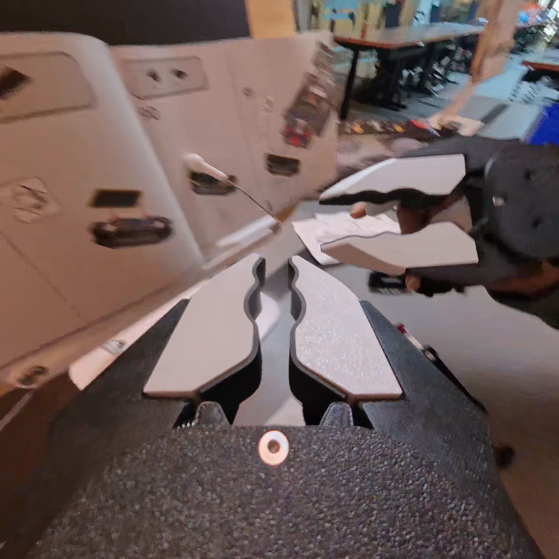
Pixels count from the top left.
Operator: What is the depth value of the point at (106, 38)?
Robot: 12.3 cm
Operator: I want to know how far the open instruction booklet @ (78, 159) is from the camera.
Robot: 11.3 cm
Operator: camera to the point at (514, 332) distance pls
Robot: 35.1 cm
Operator: Range to the point at (172, 268)?
Robot: 16.7 cm
Operator: How far does the point at (106, 38) sit from the open instruction booklet @ (78, 159)?
Robot: 6.7 cm
